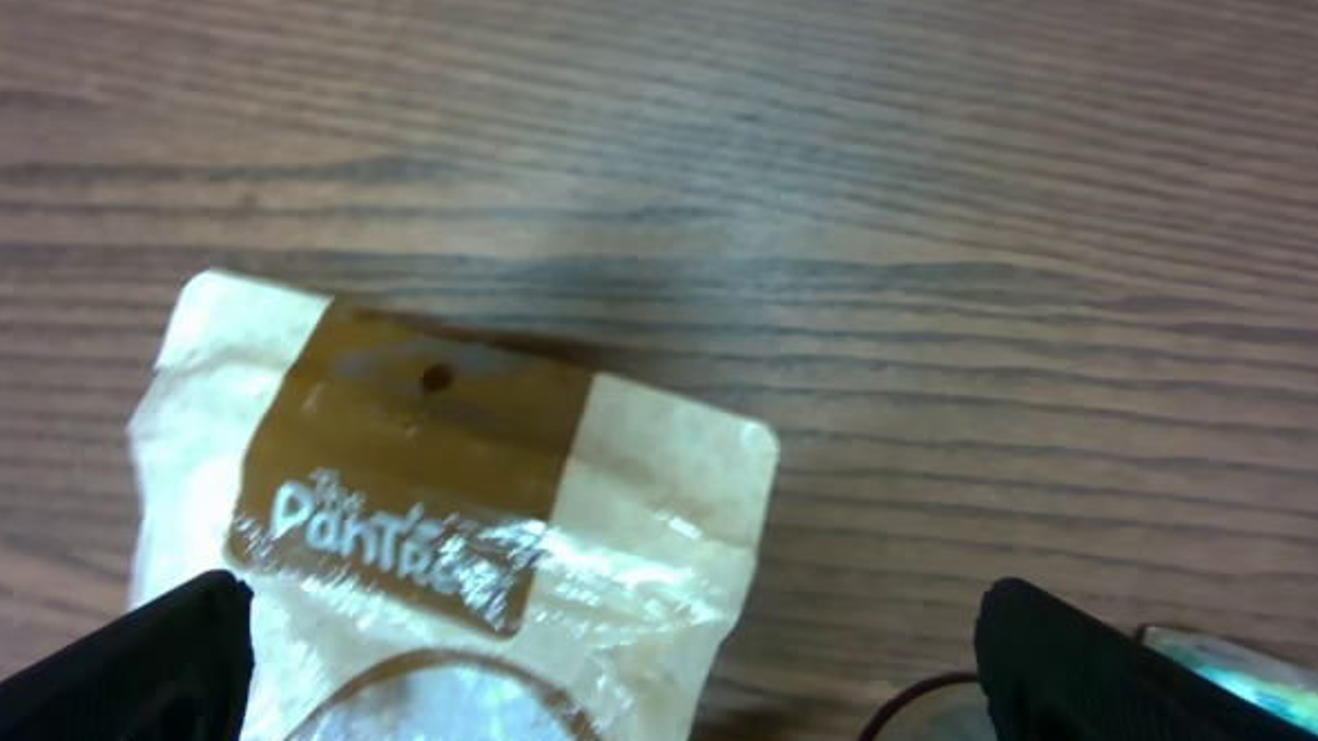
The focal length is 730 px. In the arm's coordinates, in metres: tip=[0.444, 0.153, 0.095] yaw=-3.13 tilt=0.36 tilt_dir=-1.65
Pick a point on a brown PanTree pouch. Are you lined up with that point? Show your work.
Brown PanTree pouch: pixel (476, 507)
Going straight down, the gripper lands at: (622, 489)
Offset right in the picture ≈ -0.032 m
Offset up in the picture ≈ -0.005 m
Picture right, in the arm's axes = (cos(yaw), sin(yaw)) = (cos(-3.13), sin(-3.13)) = (-1.000, -0.012)
Picture up, in the arm's axes = (-sin(yaw), cos(yaw)) = (0.012, -1.000)
Move = offset right × picture right + offset up × picture up = -0.032 × (-1.000, -0.012) + (-0.005) × (0.012, -1.000) = (0.032, 0.005) m
Target = tip + move = (0.444, 0.153) + (0.032, 0.005) = (0.476, 0.158) m
Distance to move = √(0.032² + 0.005²) = 0.032 m
Lined up (within 0.02 m)? 0.032 ≥ 0.02, so no
